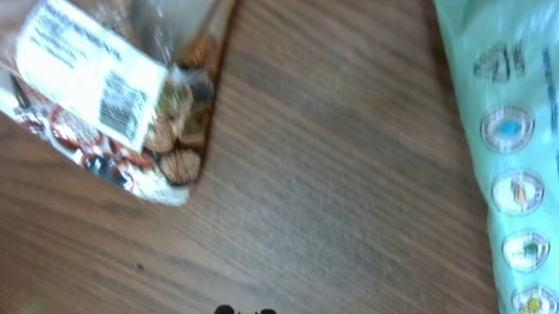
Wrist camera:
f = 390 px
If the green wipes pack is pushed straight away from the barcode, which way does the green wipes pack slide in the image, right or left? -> right
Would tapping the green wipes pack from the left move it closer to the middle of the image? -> no
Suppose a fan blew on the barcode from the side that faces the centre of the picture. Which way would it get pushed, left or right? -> left
